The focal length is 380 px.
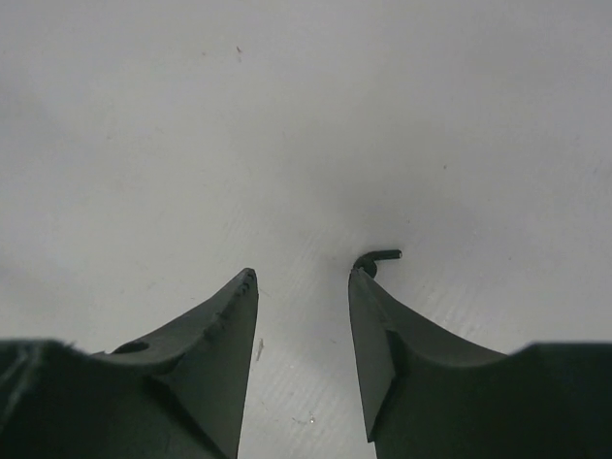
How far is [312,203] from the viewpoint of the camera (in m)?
0.26

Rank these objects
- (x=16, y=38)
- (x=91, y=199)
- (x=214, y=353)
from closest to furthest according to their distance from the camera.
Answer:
1. (x=214, y=353)
2. (x=91, y=199)
3. (x=16, y=38)

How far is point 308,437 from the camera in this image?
0.810ft

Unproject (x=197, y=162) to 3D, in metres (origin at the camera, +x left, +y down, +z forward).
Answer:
(0.080, -0.049, 0.277)

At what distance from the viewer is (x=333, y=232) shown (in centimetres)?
25.4

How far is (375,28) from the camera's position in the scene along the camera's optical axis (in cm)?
26.0

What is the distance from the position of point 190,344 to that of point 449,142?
220 mm

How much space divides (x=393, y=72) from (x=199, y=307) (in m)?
0.22

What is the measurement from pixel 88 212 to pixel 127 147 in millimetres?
59

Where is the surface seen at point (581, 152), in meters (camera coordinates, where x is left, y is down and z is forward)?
(-0.169, -0.047, 0.229)

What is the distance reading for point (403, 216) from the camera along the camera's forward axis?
0.808 feet

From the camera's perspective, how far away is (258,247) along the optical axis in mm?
263

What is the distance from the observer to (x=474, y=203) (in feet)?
0.78

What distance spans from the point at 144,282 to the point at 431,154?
22.2cm

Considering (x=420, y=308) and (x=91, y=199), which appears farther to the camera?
(x=91, y=199)

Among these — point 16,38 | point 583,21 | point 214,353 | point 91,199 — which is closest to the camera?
point 214,353

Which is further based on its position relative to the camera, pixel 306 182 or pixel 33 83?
pixel 33 83

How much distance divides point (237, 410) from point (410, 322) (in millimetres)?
54

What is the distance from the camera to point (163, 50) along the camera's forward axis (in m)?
0.29

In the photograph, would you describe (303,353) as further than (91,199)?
No

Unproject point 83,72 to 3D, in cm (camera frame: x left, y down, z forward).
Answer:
(17.9, -12.7, 30.3)

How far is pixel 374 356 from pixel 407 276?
156 millimetres

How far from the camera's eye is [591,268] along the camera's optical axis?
8.79 inches
